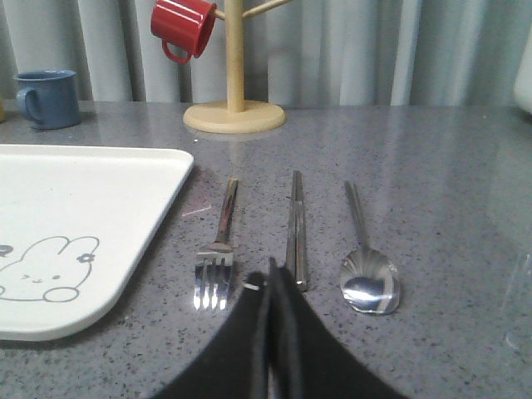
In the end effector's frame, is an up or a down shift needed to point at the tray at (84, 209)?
Down.
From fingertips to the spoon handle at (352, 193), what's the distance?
274 mm.
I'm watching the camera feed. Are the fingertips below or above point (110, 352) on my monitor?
Above.
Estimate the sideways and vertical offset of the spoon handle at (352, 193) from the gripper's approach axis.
Right: 77 mm and down: 64 mm.
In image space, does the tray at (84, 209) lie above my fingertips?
Yes.
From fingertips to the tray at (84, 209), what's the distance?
274 mm.
